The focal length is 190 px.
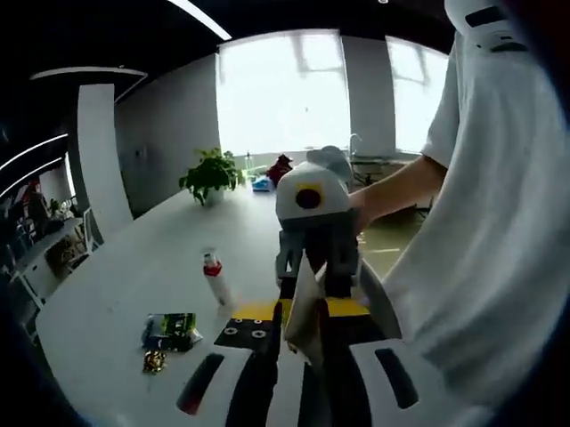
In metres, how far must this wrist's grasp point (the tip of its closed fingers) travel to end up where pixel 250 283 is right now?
0.42

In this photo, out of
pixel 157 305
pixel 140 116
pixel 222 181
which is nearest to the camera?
pixel 157 305

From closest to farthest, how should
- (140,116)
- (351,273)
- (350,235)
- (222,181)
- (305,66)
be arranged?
(351,273), (350,235), (222,181), (305,66), (140,116)

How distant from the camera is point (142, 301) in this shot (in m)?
0.40

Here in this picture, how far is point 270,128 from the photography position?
2342 millimetres

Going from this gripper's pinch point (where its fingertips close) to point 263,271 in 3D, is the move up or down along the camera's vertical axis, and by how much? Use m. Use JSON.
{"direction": "down", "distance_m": 0.126}

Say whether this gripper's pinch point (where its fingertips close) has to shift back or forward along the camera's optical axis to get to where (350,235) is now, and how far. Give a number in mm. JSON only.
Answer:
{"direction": "forward", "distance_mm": 64}

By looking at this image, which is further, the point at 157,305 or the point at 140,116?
the point at 140,116

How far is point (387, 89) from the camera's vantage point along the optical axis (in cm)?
185.8

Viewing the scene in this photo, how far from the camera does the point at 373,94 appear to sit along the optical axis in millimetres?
1922

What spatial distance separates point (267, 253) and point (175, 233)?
517 millimetres

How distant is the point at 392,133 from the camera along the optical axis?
2.09 m

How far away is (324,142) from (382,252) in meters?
1.54

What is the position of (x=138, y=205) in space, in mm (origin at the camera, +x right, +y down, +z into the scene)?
(-2999, -149, 2885)

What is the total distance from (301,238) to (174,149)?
3082 mm

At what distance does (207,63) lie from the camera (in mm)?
1930

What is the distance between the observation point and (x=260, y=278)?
519mm

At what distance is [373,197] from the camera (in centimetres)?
26.9

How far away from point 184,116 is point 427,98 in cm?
362.7

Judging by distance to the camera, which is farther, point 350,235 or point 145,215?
point 145,215

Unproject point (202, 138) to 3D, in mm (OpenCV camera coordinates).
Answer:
(-1252, -1092, 2387)

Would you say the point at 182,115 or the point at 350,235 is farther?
the point at 182,115

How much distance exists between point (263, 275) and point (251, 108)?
94.25 inches

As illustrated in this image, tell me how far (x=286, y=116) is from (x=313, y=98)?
443 mm

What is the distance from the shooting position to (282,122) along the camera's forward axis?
7.528 ft

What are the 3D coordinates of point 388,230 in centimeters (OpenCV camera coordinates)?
(124.2, 21.7, 210.5)

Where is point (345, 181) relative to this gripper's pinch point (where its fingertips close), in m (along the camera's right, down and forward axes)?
(0.062, -0.084, 0.068)
